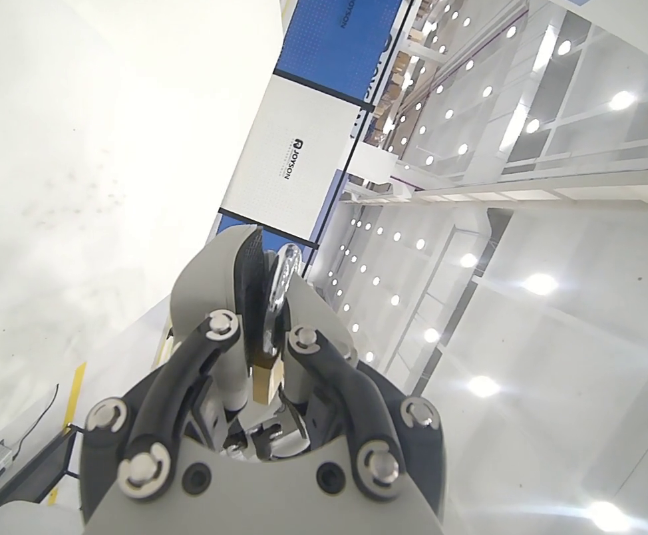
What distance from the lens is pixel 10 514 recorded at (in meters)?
0.338

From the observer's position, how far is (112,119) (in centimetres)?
22.3

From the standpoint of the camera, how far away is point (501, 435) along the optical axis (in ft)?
24.315

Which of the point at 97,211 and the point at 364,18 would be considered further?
the point at 364,18

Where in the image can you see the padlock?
(265,379)

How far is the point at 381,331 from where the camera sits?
10.633 metres

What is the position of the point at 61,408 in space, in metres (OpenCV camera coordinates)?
(-1.595, 0.874, 1.696)

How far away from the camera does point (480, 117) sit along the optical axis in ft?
29.821

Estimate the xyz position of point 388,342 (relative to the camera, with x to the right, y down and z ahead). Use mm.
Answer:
(1977, 2308, 10284)

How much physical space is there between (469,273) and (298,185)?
7510mm

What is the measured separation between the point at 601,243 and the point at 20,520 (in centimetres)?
830.9

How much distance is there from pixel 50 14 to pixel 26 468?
2.395 metres

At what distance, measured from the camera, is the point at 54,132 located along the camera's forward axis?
0.567 feet

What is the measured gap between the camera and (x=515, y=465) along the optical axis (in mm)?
6995

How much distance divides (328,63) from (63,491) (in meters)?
4.229

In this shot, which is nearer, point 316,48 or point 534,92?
point 316,48

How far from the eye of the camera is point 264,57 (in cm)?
56.3

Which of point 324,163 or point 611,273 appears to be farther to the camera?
point 611,273
